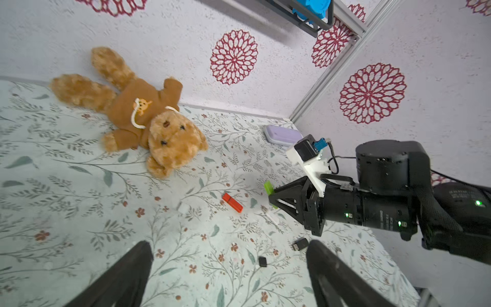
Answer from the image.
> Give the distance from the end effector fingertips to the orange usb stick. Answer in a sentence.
The distance from the fingertips to the orange usb stick is 326 mm.
